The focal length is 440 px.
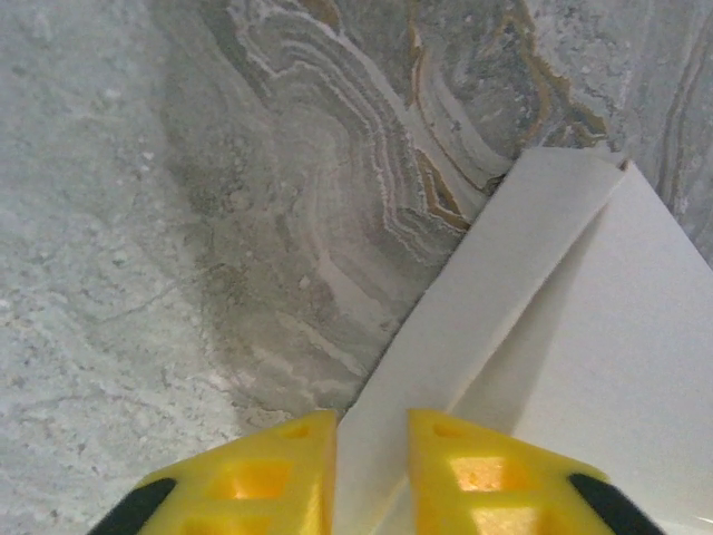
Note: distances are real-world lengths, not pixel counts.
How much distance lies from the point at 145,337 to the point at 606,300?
4.20 inches

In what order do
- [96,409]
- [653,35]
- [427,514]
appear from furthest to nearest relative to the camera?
[653,35]
[96,409]
[427,514]

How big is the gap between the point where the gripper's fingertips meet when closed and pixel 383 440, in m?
0.017

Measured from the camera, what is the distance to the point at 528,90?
0.106m

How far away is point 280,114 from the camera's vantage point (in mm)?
83

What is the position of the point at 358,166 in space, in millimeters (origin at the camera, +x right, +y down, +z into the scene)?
(-1, -22, 94)

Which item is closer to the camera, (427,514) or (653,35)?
(427,514)

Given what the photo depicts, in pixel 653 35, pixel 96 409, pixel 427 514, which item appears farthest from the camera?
pixel 653 35

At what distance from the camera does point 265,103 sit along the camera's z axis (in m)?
0.081

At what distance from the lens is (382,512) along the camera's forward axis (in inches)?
4.01

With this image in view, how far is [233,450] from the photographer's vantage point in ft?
0.234

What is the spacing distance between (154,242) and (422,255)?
0.205 feet

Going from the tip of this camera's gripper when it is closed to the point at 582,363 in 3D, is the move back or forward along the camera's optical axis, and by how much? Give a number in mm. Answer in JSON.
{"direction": "forward", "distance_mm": 19}

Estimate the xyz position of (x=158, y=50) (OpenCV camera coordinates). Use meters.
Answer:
(-0.033, -0.035, 0.071)

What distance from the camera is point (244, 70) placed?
0.077 meters

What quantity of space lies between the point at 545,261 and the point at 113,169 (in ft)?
0.287

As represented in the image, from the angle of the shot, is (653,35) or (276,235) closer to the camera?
(276,235)

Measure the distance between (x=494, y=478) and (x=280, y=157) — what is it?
69 mm

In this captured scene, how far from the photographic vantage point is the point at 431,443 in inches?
2.86

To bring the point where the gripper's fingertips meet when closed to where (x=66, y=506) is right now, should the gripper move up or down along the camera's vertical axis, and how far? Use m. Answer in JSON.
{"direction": "down", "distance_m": 0.018}

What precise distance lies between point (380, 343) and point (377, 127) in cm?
5.6

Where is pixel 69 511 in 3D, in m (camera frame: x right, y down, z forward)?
(-0.065, 0.054, 0.097)

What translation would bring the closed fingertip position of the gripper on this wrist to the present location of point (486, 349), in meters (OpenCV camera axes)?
(0.027, -0.017, 0.005)

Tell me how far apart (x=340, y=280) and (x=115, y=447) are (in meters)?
0.062

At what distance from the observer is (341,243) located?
100mm

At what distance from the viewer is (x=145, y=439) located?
0.098 meters
